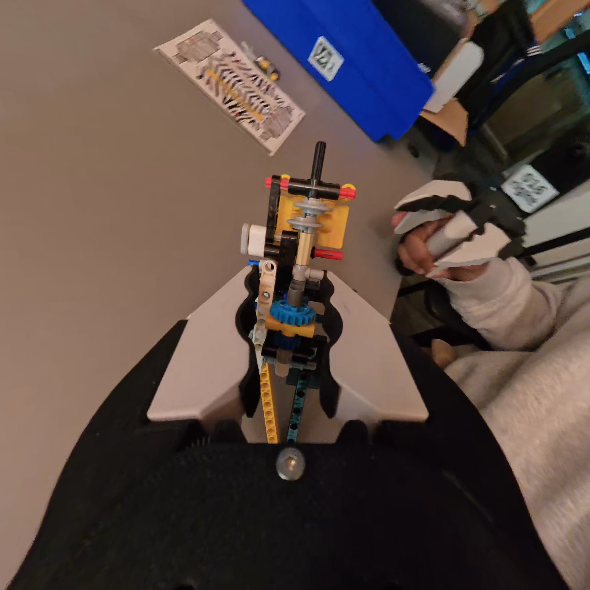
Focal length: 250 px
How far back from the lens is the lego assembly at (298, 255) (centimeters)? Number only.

12.6

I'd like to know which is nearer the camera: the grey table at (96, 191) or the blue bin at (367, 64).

grey table

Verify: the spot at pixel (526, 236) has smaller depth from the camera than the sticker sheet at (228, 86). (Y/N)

N

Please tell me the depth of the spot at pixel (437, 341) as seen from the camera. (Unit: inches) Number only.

15.8

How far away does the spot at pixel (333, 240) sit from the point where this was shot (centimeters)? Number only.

13.3

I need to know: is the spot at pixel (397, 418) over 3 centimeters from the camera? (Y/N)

Y

